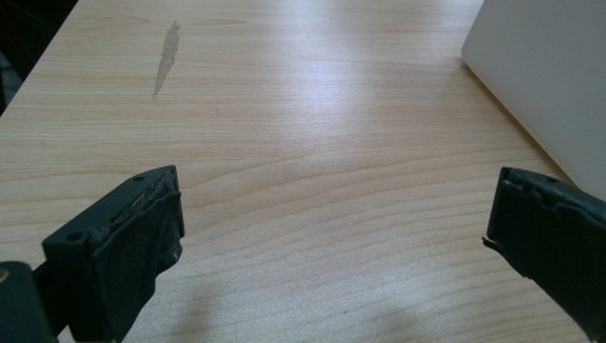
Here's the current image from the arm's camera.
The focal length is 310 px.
Query: What distance separates point column 236, row 199 from the camera?
Result: about 13.7 cm
Query: How far back is point column 130, row 49 relative to the tub seen at column 550, row 79, as seen by the camera?
Result: about 3.3 cm
Query: Could you estimate how far point column 450, row 213 is from the camera?
Result: about 14.4 cm
